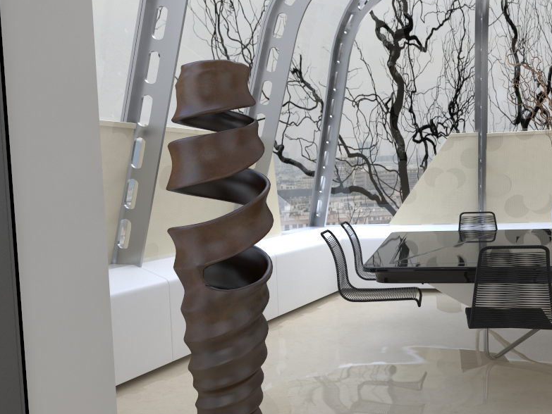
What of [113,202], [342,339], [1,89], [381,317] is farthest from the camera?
[381,317]

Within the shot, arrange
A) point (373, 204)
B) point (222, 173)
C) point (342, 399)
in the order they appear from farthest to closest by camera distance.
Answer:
point (373, 204)
point (342, 399)
point (222, 173)

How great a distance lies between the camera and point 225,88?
2777 millimetres

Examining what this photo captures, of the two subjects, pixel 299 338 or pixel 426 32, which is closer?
pixel 299 338

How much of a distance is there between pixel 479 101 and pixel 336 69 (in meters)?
1.59

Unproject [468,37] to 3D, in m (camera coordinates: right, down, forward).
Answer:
(2.03, -1.78, 6.59)

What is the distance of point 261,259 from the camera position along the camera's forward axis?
10.0ft

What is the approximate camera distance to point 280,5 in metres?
5.55

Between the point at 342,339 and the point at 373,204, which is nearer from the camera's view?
the point at 342,339

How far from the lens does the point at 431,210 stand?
723cm

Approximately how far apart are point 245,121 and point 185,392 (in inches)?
71.3

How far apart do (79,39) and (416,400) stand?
2.59 m

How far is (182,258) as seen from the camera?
2808 millimetres

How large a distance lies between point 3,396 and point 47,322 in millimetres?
288

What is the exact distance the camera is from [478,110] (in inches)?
267

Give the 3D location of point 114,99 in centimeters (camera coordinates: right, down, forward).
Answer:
(-108, -72, 426)

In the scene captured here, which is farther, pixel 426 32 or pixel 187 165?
pixel 426 32

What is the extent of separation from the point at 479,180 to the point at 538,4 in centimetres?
192

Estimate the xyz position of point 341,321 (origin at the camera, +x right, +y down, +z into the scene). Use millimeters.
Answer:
(596, 1040, 5628)

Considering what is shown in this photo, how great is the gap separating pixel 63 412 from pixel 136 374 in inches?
71.2

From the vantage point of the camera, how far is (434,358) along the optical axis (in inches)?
170

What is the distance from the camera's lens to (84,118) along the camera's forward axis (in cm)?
240

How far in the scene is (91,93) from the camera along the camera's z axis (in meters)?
2.43
